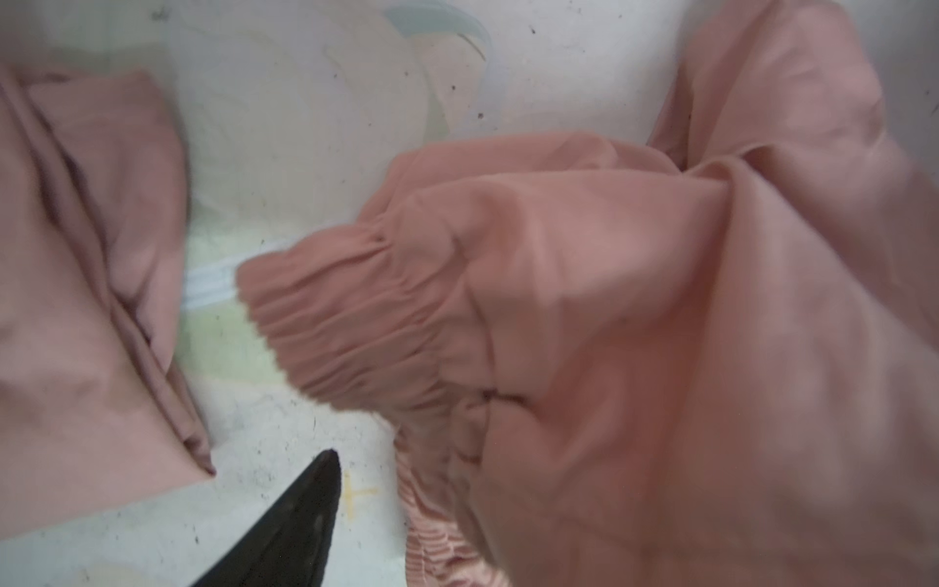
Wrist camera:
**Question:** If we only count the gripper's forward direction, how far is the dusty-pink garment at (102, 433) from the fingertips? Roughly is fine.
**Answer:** 4cm.

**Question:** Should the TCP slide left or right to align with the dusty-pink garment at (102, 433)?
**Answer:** Left.

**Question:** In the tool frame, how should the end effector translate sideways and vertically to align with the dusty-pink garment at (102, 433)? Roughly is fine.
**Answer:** 15cm left, 3cm down.

